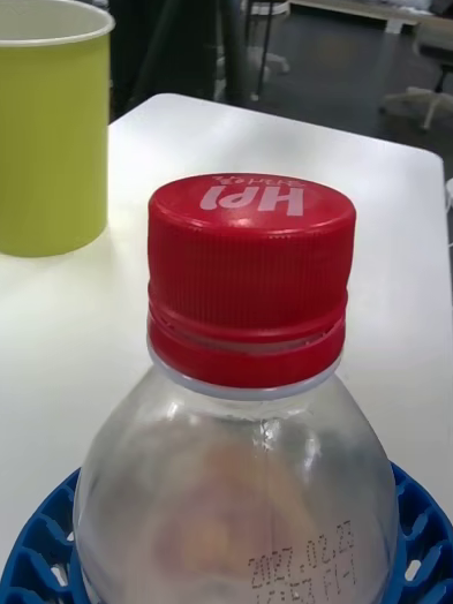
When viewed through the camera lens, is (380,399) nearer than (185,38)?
Yes

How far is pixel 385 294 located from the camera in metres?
0.544

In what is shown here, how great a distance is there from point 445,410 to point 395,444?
0.071 m

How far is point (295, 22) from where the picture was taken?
550.3 centimetres

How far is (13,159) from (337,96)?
360.7 cm

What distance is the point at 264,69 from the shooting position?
343.2 cm

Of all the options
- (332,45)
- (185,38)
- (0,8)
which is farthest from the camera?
(332,45)

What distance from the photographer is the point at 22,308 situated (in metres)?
0.470

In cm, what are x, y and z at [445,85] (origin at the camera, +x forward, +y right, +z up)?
(395.9, 193.1, 190.6)

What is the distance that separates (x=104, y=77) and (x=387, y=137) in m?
2.931

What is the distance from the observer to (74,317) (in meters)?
0.467

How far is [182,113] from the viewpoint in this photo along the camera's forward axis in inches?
35.98

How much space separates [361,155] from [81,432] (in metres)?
0.716

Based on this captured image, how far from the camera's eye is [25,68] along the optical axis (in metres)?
0.388

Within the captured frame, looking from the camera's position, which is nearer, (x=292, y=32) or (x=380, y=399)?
(x=380, y=399)

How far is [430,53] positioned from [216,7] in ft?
7.285

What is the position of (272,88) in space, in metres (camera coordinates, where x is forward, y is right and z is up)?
(3.575, 0.363, 1.678)

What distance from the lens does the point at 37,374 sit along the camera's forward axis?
410 mm

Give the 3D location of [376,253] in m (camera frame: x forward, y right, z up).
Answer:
(0.609, 0.203, 0.066)

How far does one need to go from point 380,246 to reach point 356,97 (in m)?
3.420

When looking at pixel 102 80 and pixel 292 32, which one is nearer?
pixel 102 80

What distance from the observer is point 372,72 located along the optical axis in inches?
164.14

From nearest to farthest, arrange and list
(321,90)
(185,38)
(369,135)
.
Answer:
(185,38), (369,135), (321,90)
